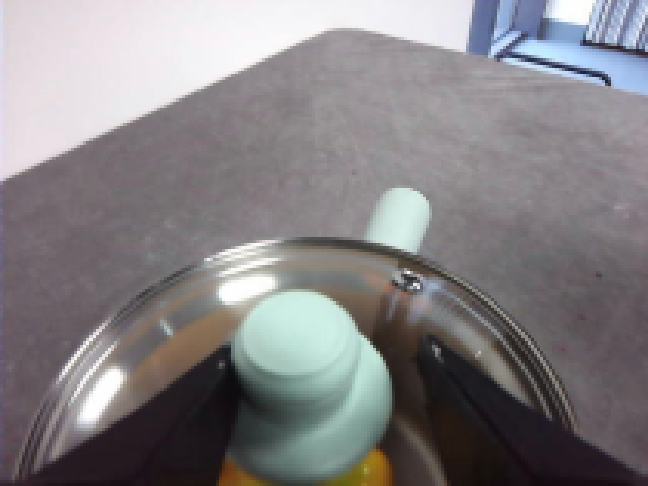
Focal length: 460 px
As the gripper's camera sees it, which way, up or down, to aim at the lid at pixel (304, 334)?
up
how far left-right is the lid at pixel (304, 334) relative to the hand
left by 0.6cm
